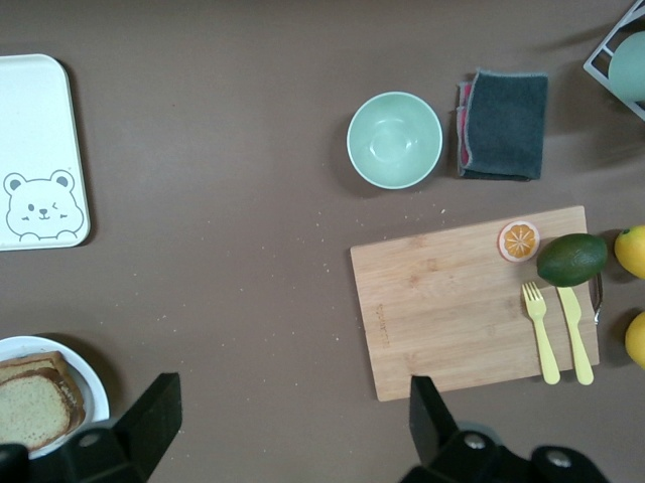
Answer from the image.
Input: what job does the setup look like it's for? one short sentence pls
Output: It looks like a kitchen tabletop setup for handling or sorting food and utensils.
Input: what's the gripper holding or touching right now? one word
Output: Nothing
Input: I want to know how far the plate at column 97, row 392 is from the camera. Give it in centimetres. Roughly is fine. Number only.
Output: 58
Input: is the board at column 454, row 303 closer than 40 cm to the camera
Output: no
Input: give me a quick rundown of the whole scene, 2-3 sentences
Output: A brownish-gray tabletop is seen from above, with a wooden cutting board holding a citrus slice, a dark green avocado-like fruit and a yellow fork and knife. Around it are a mint green bowl, a folded dark cloth, yellow fruits at the right edge, a white tray with a bear drawing and a plate of bread slices. Two black gripper parts show at the bottom edge.
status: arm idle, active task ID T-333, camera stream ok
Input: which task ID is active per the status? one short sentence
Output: The active task ID is T-333.
